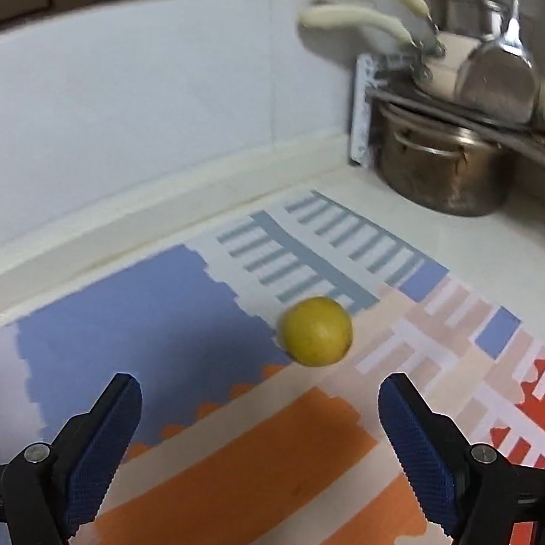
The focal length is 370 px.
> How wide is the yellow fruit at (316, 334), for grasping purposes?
I'd say 0.049 metres.
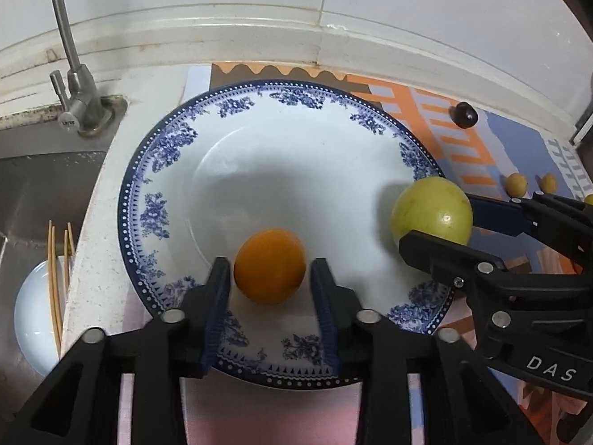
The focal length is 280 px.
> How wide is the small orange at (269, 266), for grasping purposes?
I'd say 0.030 metres.
